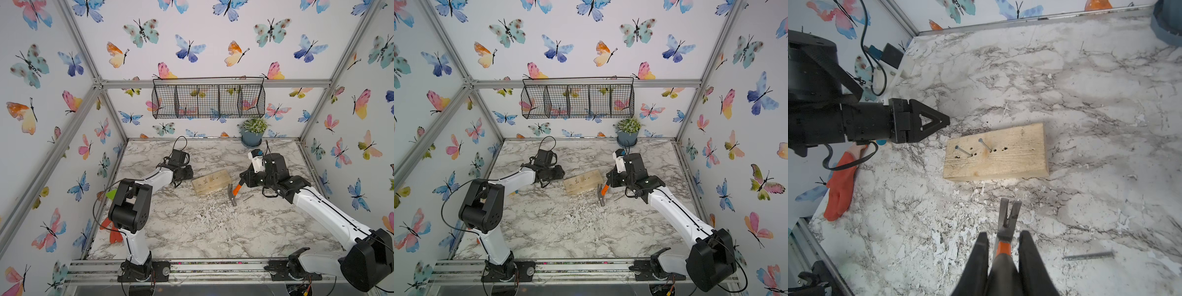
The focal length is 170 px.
Judging from the image, how far is the end nail at (964, 151) from the marble table at (1133, 115)?
Options: 43 cm | 29 cm
29 cm
Which of the marble table at (1133, 115) and the spot at (1171, 204) is the camera farther from?
Options: the spot at (1171, 204) | the marble table at (1133, 115)
the marble table at (1133, 115)
Could you estimate how far the inner nail at (985, 145) is from the camera?
Options: 14 cm | 31 cm
31 cm
Please report the distance between the lens and the loose nail at (1089, 255).
Options: 22 cm | 84 cm | 43 cm | 11 cm
22 cm
